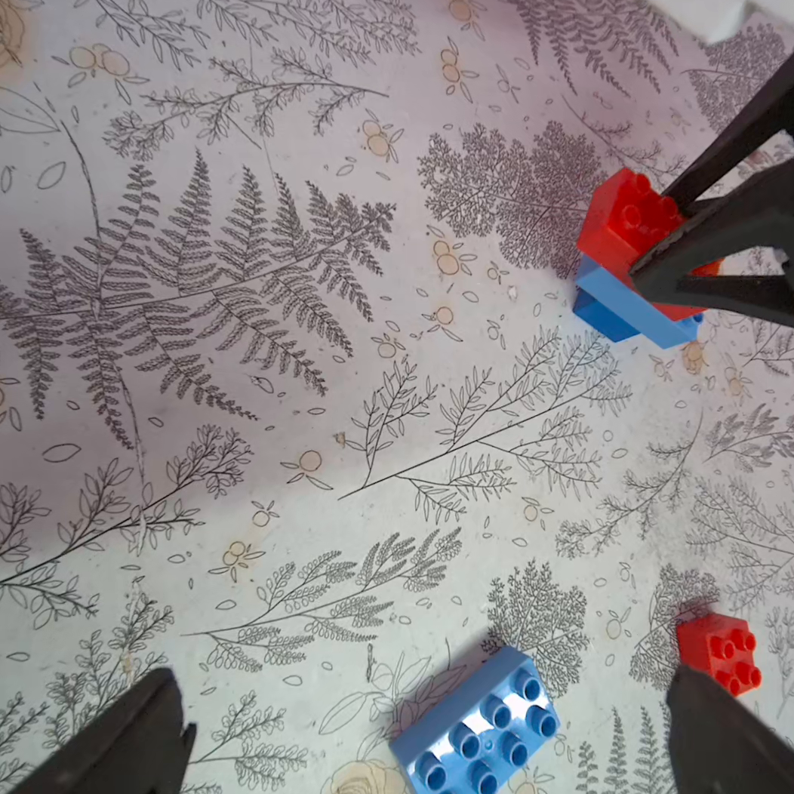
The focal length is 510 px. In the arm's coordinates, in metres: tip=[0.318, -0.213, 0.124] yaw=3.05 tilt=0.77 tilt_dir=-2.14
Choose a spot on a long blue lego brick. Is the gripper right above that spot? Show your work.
Long blue lego brick: pixel (475, 739)
Going straight down, the gripper lands at: (315, 594)
Error right in the image ≈ 0.060 m
Error up in the image ≈ -0.051 m
Image right, in the arm's axes = (cos(yaw), sin(yaw)) = (cos(3.05), sin(3.05)) = (-0.996, 0.091)
Image up, in the arm's axes = (-sin(yaw), cos(yaw)) = (-0.091, -0.996)
Move = error right · image right + error up · image up = 0.060 · (-0.996, 0.091) + (-0.051) · (-0.091, -0.996) = (-0.055, 0.056) m
Goal = tip + move = (0.318, -0.213) + (-0.055, 0.056) = (0.263, -0.157) m
Distance to move = √((-0.055)² + 0.056²) = 0.078 m
Lined up (within 0.02 m)? 0.078 ≥ 0.02, so no
